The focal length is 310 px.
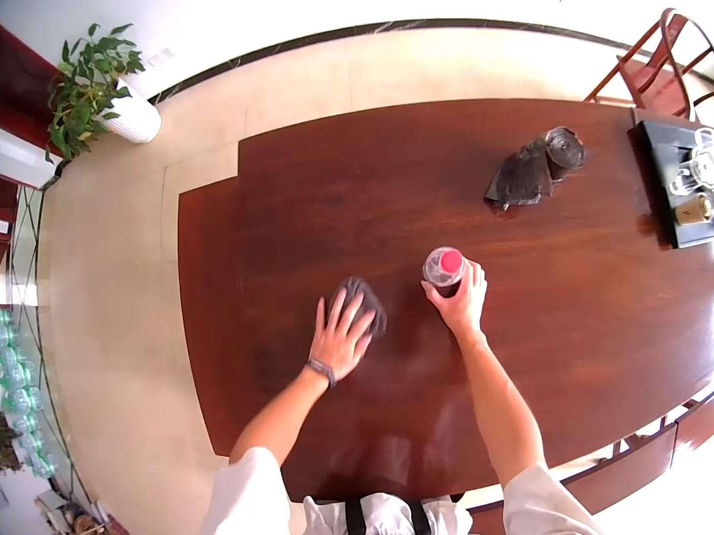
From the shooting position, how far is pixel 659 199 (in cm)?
51.0

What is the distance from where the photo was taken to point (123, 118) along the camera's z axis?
4.518 ft

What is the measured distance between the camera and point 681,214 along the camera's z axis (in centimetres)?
45.0

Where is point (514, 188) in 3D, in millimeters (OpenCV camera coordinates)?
(290, -149, 517)

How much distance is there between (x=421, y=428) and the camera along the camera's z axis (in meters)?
0.750

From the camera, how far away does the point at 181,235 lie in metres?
0.961

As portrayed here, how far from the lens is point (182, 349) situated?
1.703 meters

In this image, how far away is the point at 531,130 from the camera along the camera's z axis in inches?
22.98

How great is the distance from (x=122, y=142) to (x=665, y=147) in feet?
9.278

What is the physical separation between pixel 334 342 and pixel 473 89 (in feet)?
4.867

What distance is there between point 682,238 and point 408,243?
72.2 cm

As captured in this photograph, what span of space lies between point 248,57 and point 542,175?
1.885 meters

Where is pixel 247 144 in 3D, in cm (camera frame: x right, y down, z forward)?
(-26.5, -28.8, 66.9)

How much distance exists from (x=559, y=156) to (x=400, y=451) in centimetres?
74.5

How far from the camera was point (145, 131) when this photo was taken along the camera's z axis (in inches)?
60.39

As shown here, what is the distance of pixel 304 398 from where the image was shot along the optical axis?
0.479m

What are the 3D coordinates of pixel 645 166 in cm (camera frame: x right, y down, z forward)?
(75.5, -27.6, 52.9)
